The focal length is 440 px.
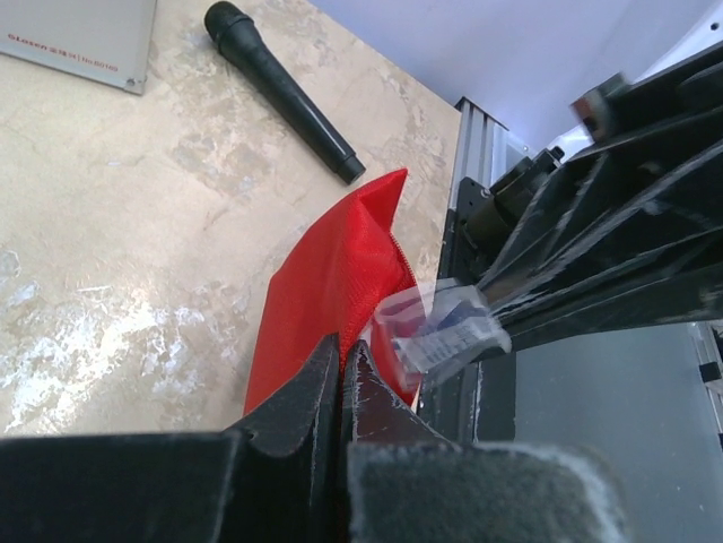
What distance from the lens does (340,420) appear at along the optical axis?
92 mm

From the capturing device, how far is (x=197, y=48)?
46.9 centimetres

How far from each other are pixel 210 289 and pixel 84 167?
0.450 ft

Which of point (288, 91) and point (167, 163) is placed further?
point (288, 91)

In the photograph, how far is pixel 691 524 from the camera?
1.686 feet

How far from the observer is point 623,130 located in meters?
0.151

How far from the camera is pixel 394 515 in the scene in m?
0.030

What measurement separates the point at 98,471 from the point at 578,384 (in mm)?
575

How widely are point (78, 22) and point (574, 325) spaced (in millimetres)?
413

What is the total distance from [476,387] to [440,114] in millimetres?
426

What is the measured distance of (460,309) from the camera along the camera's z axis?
0.416ft

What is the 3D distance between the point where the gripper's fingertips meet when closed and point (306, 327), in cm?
2.1

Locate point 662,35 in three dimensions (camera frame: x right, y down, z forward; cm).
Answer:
(40.2, -32.7, 59.7)

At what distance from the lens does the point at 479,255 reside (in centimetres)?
52.8

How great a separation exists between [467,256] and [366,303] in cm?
40.7

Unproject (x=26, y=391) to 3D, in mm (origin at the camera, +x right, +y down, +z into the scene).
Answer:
(-205, 70, 261)

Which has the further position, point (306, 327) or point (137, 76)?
point (137, 76)

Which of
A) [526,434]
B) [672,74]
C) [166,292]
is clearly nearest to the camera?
[672,74]

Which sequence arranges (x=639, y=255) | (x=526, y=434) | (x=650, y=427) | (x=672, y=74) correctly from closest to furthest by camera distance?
1. (x=639, y=255)
2. (x=672, y=74)
3. (x=526, y=434)
4. (x=650, y=427)

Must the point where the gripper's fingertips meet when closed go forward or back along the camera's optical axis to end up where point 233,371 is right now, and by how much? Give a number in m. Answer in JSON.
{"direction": "forward", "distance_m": 0.182}

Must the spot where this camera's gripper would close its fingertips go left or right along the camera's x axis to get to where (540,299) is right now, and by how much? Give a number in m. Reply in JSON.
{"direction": "right", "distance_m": 0.058}

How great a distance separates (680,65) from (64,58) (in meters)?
0.432

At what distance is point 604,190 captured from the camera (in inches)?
5.48

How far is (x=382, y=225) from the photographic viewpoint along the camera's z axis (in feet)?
0.584

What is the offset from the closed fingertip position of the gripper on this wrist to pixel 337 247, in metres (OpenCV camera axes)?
(-0.003, -0.035, 0.014)

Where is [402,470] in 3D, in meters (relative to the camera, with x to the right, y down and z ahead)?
(0.003, 0.014, 0.033)

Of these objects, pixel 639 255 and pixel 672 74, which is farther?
pixel 672 74
